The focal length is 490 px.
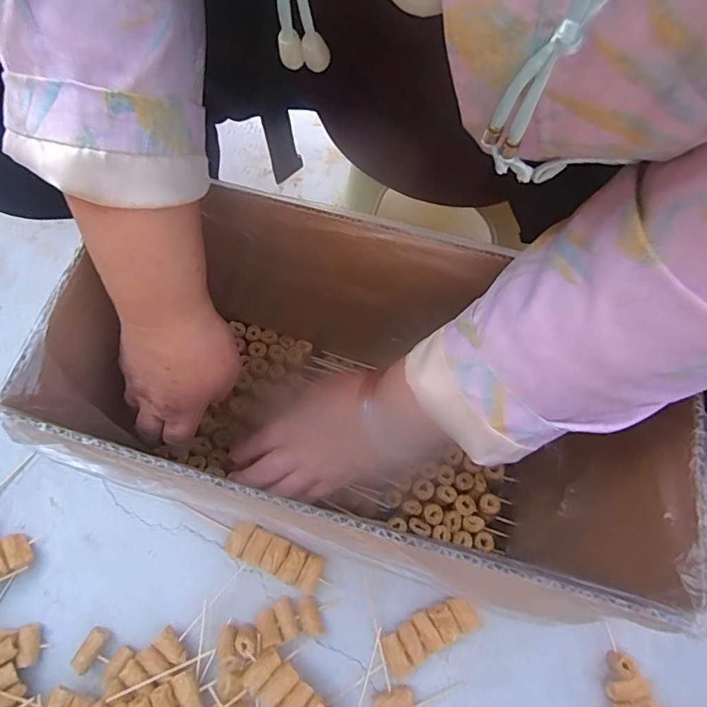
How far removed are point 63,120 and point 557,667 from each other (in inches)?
24.91

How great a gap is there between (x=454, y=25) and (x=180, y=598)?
0.560 meters

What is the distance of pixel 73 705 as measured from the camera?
18.62 inches

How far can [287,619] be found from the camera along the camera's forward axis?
520mm

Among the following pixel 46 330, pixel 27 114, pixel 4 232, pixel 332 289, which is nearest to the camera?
pixel 27 114

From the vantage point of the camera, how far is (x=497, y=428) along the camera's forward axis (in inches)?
11.50

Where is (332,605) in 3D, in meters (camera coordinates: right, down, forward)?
(-0.023, 0.271, 0.545)

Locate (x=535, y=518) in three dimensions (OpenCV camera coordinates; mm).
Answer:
(164, 148, 458)

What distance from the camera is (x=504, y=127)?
0.185 metres

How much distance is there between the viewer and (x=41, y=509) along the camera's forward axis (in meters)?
0.561

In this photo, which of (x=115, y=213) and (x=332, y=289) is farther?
(x=332, y=289)

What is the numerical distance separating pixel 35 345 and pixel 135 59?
16.6 cm

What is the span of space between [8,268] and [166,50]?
589 mm

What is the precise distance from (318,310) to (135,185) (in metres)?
0.255

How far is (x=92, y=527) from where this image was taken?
0.554 metres

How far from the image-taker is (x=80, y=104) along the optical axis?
210 millimetres

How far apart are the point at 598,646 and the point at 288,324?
1.544 ft

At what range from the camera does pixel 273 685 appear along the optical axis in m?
0.471

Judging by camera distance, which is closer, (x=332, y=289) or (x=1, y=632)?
(x=332, y=289)

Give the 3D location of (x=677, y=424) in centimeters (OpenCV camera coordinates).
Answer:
(18.6, 4.0, 29.1)

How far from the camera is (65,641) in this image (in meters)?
0.510

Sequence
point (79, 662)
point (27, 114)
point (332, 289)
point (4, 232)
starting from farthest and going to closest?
point (4, 232) > point (79, 662) > point (332, 289) > point (27, 114)
